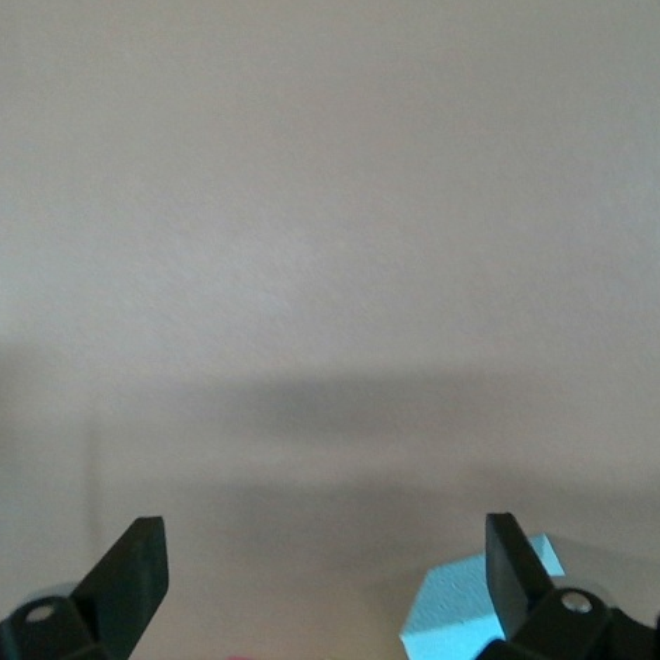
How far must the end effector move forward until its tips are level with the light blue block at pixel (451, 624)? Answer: 2.8 centimetres.
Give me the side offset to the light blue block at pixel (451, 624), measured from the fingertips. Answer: 4.4 centimetres right.
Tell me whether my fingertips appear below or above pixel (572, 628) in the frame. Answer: Above.
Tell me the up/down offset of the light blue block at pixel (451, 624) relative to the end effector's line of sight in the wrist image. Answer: 5.3 centimetres down.
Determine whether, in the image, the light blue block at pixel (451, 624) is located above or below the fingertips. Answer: Below.
